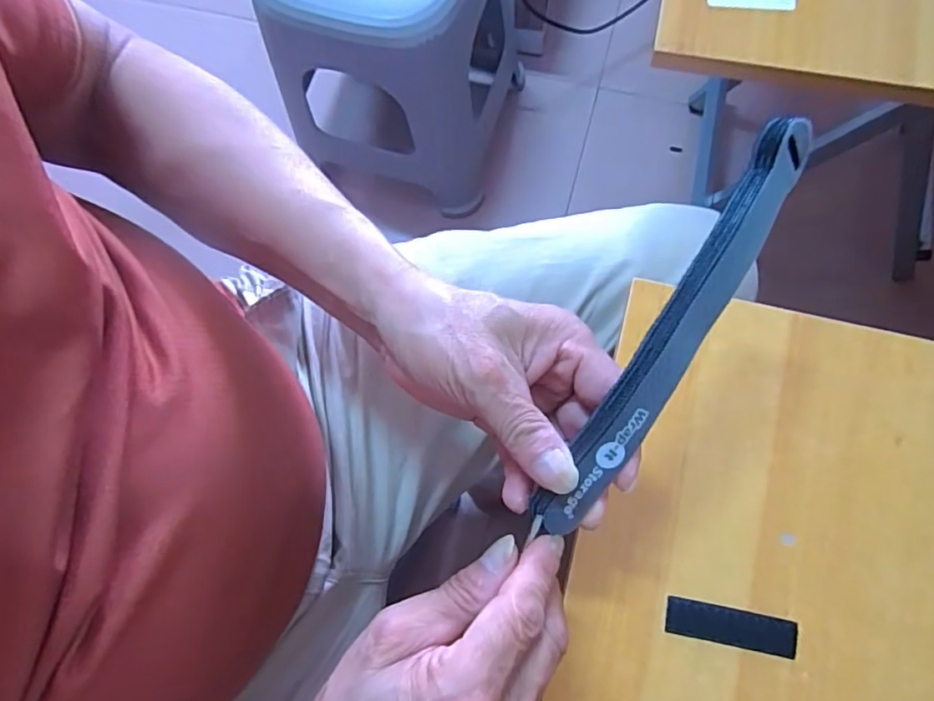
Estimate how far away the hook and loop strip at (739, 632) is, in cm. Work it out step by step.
Edges: (665, 612), (797, 641)
True size ~ 7.3 cm
Size in the image = sqrt((797 - 665)**2 + (641 - 612)**2) = 135 px
Focal length ~ 560 px
Depth = focal length * true size / size in the image = 560 * 7.3 / 135 = 30.3 cm
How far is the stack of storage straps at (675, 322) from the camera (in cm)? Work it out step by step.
Edges: (806, 120), (547, 533)
True size ~ 20.7 cm
Size in the image = sqrt((806 - 547)**2 + (533 - 120)**2) = 487 px
Depth = focal length * true size / size in the image = 560 * 20.7 / 487 = 23.8 cm
